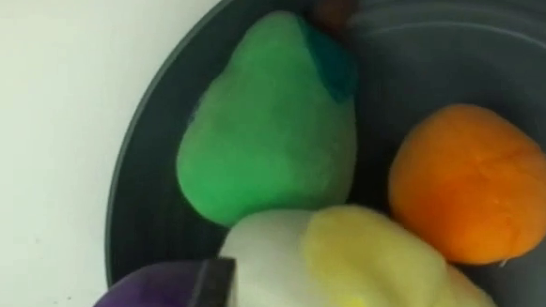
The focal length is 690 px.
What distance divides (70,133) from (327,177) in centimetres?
12.4

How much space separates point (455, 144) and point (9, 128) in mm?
186

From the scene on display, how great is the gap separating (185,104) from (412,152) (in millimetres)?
84

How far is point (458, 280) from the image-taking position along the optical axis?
21.7cm

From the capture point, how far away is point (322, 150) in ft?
0.720

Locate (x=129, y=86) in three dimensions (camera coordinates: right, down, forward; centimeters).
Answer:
(-5.8, -2.7, 28.3)

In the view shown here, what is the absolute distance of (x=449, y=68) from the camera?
25.2 centimetres

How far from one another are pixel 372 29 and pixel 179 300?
0.119 metres

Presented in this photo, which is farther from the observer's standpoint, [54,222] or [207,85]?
[54,222]

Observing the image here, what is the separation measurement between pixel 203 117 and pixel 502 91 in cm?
10.9

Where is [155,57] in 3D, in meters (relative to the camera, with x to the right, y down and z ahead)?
(-0.047, -0.038, 0.280)

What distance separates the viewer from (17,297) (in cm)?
30.9

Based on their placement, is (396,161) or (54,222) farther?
(54,222)

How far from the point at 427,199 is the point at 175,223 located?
4.15 inches

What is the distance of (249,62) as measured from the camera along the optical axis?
0.734ft

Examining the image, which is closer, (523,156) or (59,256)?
(523,156)

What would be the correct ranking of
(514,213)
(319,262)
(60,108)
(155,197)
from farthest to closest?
(60,108) > (155,197) > (514,213) > (319,262)

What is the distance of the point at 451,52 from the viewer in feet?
0.821

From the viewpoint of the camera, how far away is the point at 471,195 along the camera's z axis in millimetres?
214

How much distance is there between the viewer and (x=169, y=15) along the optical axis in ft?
0.905

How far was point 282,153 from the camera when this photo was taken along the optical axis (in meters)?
0.216

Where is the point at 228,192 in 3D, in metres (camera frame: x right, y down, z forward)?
(-0.014, 0.013, 0.218)

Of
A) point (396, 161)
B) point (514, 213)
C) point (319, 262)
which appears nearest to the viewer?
point (319, 262)
